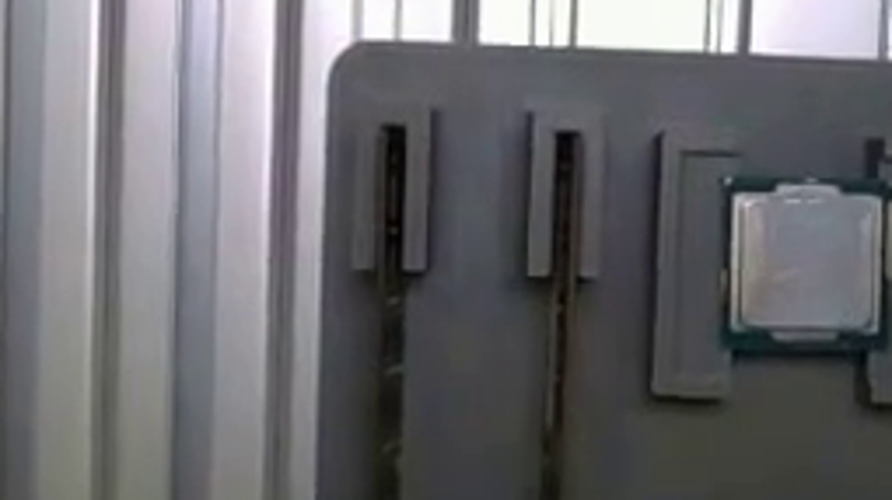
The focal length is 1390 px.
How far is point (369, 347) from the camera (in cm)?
30.8
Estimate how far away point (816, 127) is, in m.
0.304
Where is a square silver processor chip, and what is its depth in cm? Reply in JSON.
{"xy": [806, 288], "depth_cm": 29.6}
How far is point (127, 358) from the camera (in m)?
0.313
